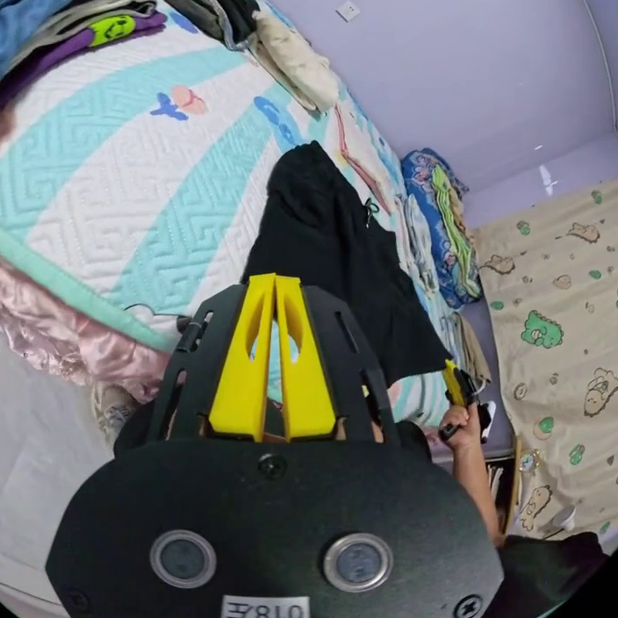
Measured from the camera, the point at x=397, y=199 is one hundred thirty-six centimetres away.
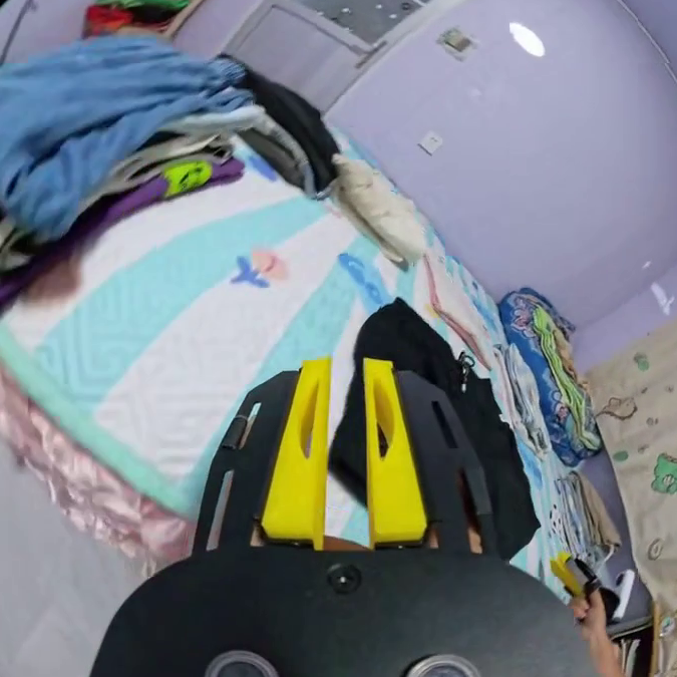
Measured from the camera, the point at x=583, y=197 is one hundred sixty-three centimetres away.
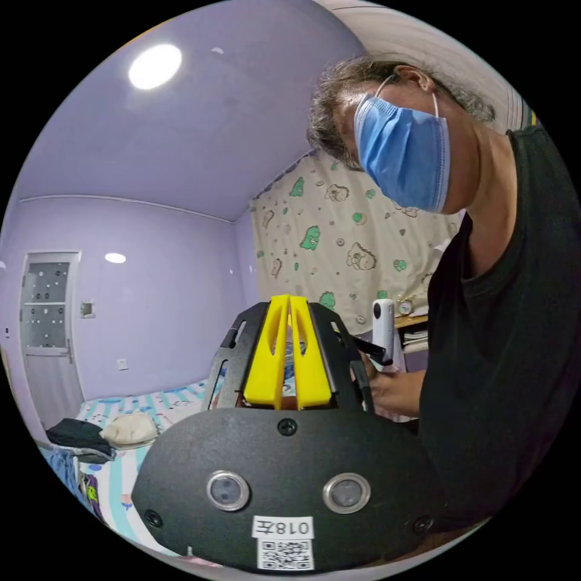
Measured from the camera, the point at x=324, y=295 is two hundred seventeen centimetres away.
